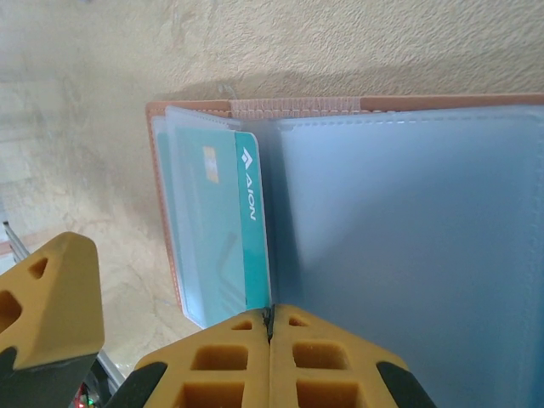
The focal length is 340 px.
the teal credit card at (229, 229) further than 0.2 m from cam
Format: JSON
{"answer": false}

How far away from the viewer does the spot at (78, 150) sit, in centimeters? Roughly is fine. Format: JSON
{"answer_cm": 23}

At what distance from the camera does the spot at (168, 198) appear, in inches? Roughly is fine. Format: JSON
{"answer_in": 6}

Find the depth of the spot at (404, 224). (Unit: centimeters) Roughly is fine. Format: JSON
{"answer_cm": 8}

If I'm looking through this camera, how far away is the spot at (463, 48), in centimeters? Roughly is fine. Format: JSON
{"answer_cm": 6}

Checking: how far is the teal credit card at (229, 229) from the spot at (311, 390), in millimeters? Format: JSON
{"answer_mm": 58}

